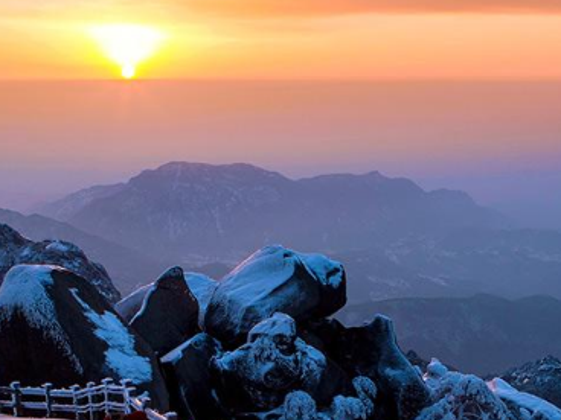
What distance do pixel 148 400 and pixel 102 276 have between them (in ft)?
129

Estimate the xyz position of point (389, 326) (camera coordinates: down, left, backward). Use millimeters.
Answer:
(4463, -4159, -29796)

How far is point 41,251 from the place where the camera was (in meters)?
56.7

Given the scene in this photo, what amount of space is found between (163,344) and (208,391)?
130 inches

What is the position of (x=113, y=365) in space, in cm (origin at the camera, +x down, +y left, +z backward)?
(446, 471, -2260)

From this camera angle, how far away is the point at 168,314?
28.6 meters

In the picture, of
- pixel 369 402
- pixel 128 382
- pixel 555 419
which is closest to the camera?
pixel 128 382

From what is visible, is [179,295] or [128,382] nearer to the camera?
[128,382]

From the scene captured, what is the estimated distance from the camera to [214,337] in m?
27.6

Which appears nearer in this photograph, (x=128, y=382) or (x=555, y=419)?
(x=128, y=382)

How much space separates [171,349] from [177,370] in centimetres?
250

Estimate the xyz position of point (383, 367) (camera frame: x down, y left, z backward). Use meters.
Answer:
(5.80, -3.78, -28.62)

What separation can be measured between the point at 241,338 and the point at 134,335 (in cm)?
384

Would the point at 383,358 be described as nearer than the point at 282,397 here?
No

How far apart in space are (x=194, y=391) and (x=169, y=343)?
3302 millimetres

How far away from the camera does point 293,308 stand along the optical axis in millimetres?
27148

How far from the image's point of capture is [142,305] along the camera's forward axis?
2910 cm

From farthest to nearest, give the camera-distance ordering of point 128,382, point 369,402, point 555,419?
point 555,419
point 369,402
point 128,382

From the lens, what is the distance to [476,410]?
27.7 m

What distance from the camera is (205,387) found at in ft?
82.7

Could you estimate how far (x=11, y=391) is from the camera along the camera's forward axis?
856 inches

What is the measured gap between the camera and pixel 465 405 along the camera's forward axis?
27.6 m

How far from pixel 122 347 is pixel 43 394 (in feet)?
10.3
